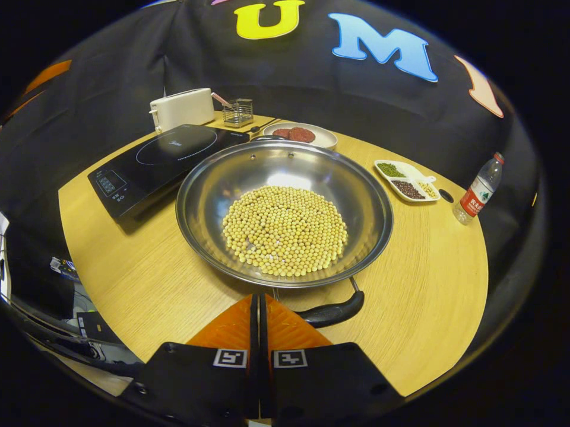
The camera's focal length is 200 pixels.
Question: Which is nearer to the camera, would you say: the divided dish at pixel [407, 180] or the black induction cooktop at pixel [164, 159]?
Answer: black induction cooktop

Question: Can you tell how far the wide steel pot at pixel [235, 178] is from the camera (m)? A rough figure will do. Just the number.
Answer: 0.30

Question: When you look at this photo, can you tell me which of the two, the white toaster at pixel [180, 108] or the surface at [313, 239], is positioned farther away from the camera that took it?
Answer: white toaster at pixel [180, 108]

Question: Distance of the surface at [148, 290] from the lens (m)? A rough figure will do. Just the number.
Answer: 0.18

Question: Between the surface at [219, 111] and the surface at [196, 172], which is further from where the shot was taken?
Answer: surface at [219, 111]

